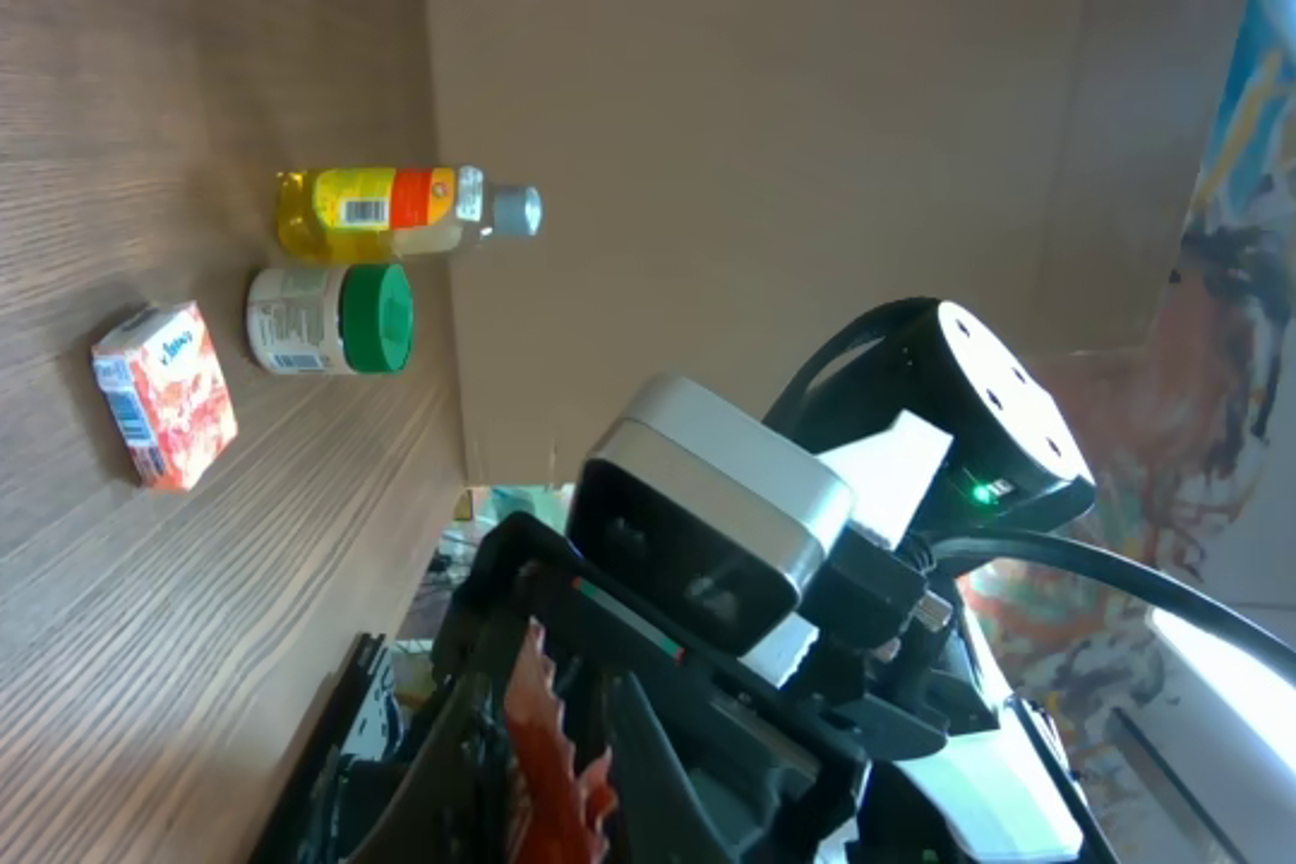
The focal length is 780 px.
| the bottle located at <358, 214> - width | 51 millimetres |
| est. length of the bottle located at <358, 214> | 166 millimetres |
